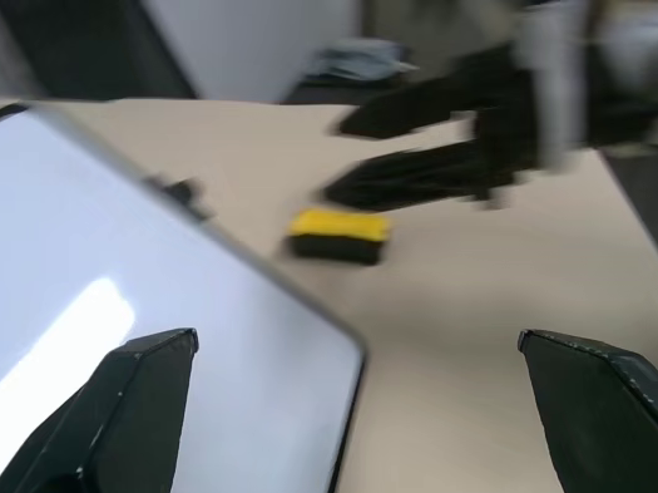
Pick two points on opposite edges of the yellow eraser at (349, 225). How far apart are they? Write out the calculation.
Actual size: about 7.3 cm
Endpoints: (293, 221), (389, 228)
Apparent size = sqrt((389 - 293)^2 + (228 - 221)^2) = 96 px
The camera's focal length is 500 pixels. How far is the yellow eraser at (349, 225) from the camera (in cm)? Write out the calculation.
Distance = focal length * actual size / apparent size = 500 * 7.3 / 96 = 38.0 cm
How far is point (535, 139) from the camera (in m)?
0.211
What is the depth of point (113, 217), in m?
0.215
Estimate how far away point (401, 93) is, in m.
0.244
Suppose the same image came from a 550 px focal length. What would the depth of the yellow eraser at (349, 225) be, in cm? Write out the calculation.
Distance = focal length * actual size / apparent size = 550 * 7.3 / 96 = 41.8 cm
